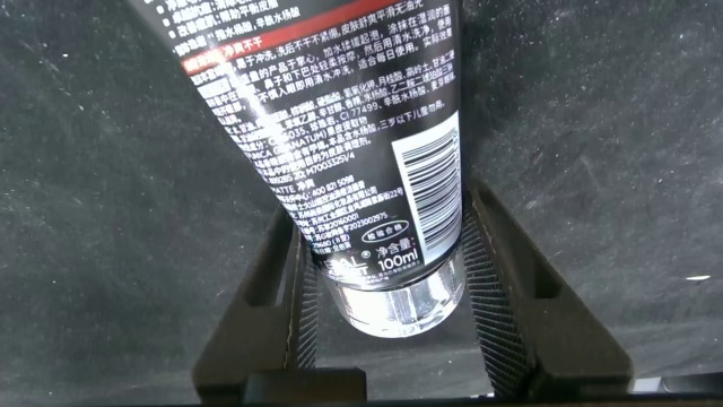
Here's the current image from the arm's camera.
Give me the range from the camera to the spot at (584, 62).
11.3 cm
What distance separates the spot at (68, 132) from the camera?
10.1 cm
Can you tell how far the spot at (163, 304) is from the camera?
16.0 cm
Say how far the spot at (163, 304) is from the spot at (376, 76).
14.7 cm
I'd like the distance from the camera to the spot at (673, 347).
32.9 cm
